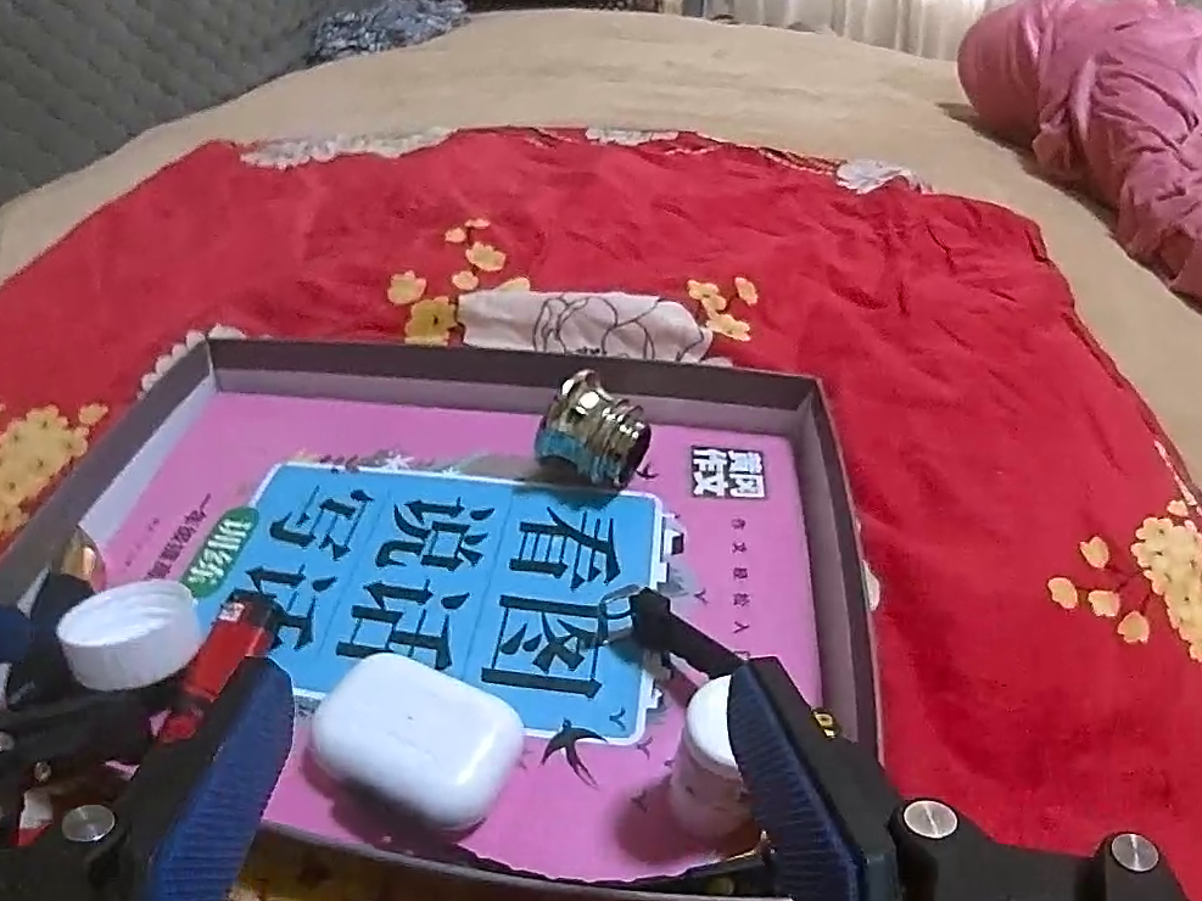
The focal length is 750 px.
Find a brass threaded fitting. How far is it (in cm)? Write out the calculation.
Location: (591, 429)
Endpoints: (548, 409), (644, 457)
Span in the image = sqrt((644 - 548)**2 + (457 - 409)**2) = 107 px
True span ~ 4.1 cm
Distance from the camera = focal length * true span / span in the image = 750 * 4.1 / 107 = 28.7 cm
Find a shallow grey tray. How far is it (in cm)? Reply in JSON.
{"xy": [843, 514], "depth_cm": 24.8}
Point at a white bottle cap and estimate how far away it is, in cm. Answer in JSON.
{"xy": [127, 636], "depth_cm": 21.1}
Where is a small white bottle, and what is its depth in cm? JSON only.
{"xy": [706, 764], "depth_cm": 16.4}
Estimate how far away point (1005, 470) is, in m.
0.302
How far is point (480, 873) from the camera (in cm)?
15.6
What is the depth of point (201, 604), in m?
0.261
